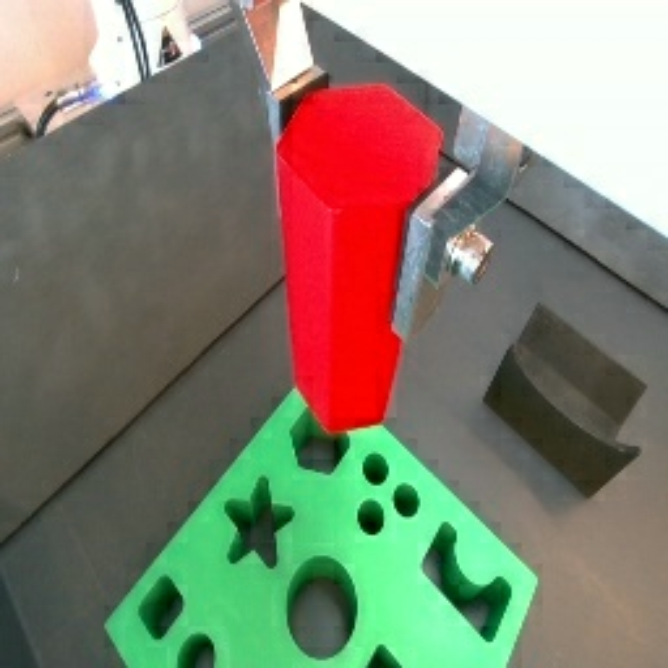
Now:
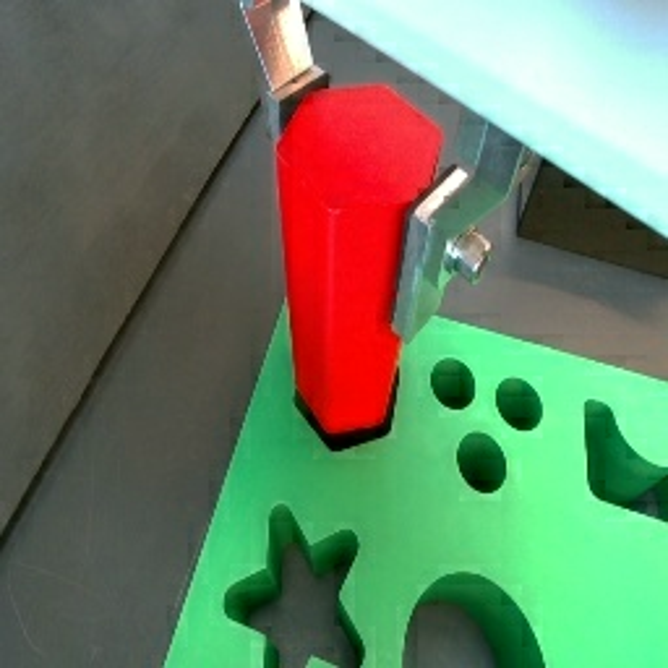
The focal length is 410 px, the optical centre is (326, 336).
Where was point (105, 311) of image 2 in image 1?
[216, 318]
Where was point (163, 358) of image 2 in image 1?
[238, 361]
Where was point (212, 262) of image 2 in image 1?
[284, 315]
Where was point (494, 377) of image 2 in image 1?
[399, 478]
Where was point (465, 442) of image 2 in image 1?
[367, 501]
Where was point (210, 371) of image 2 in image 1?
[260, 383]
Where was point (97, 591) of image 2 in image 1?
[171, 465]
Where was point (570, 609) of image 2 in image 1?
[379, 609]
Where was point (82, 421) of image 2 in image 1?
[187, 373]
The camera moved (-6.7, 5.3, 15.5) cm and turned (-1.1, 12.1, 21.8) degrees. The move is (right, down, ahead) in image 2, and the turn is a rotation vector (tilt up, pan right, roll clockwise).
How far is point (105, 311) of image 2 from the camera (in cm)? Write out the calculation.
Same point in image 1: (216, 318)
Lens distortion: small
With the camera's turn undone = (216, 318) rotated by (1.1, -12.1, -21.8) degrees = (118, 371)
Parallax in y = 371 - 311 = 60 px
Pixels from centre = 371 - 336 = 35 px
Depth = (focal length · move down - pixels from centre · move ahead) / parallax = (410 · 5.3 - 35 · 15.5) / 60 = (2173 - 542.5) / 60 = 1630.5 / 60 = 27.2 cm
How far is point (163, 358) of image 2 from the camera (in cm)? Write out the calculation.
Same point in image 1: (238, 361)
Lens distortion: small, but non-square pixels can throw off triangulation
Depth ≈ 27.2 cm
